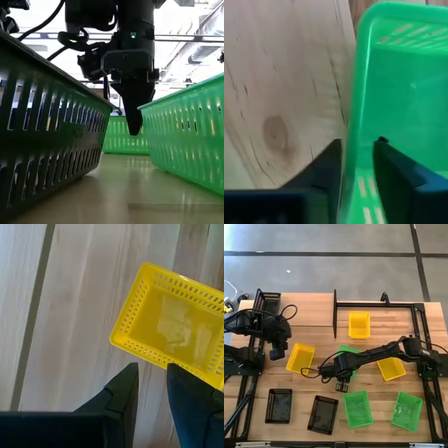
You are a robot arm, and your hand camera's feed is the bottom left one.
fingers to the yellow basket at x=183, y=326 forward along the gripper's axis (centimeters): 19.5
the yellow basket at x=183, y=326 side relative to gripper (left/right): right
